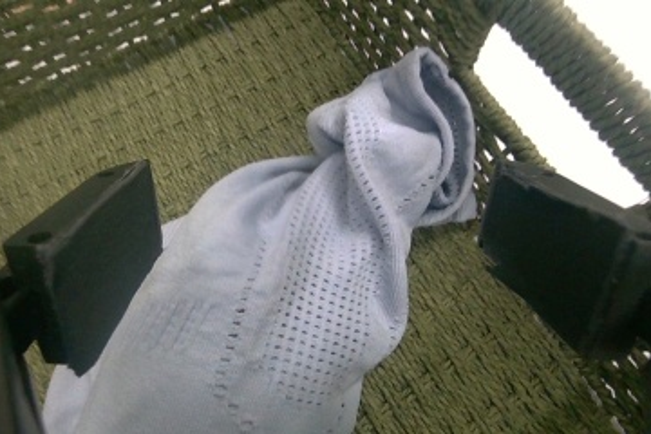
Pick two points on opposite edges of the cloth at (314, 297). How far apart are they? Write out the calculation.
Actual size ≈ 9.4 cm
Edges: (194, 207), (389, 353)
Apparent size = √((389 − 194)² + (353 − 207)²) = 244 px
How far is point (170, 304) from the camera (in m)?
0.13
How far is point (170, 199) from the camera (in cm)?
22.4
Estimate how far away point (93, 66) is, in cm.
24.4
